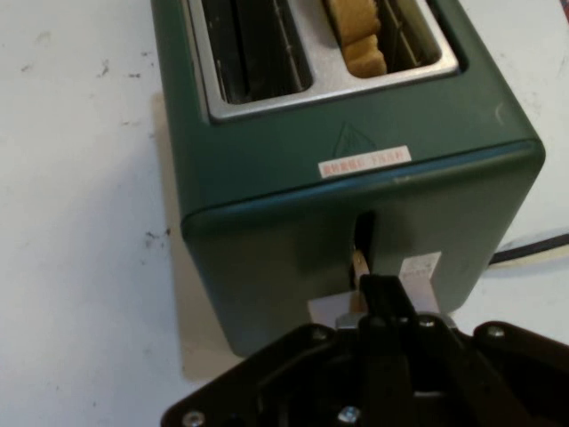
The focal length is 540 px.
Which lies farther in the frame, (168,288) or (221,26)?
(168,288)

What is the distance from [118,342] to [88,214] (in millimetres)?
99

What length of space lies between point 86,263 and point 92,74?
0.176 meters

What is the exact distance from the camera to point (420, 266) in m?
0.235

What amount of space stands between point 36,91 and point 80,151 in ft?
0.265

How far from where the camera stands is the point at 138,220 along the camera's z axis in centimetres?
37.4

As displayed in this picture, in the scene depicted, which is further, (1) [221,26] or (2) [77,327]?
(2) [77,327]

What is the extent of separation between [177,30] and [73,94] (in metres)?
0.255

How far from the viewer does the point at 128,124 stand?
419 millimetres

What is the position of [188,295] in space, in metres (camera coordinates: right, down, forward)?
(-0.061, 0.053, 0.342)

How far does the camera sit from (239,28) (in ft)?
1.004

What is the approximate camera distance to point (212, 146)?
7.46 inches

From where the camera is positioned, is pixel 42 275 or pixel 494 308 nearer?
pixel 494 308

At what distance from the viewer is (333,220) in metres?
0.183

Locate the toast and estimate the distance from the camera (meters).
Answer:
(356, 36), 0.203 meters

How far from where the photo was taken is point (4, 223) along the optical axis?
1.249 ft

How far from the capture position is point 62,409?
312mm

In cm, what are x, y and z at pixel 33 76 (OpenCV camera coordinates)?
(-21.0, -11.4, 45.3)
